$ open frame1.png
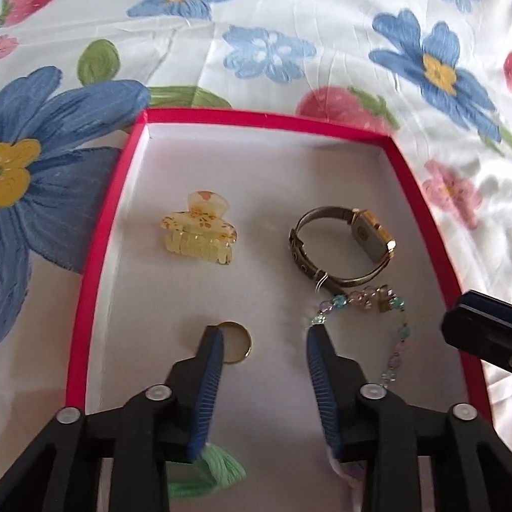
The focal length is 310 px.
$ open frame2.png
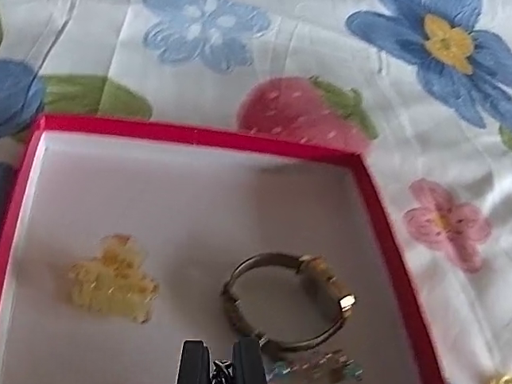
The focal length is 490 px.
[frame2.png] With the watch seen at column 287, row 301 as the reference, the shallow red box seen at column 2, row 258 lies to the left in the picture.
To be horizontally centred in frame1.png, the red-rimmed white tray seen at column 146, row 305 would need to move right.
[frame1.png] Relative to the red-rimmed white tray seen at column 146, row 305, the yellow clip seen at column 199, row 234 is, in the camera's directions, 3.0 cm to the right, 3.9 cm up and 0.5 cm forward.
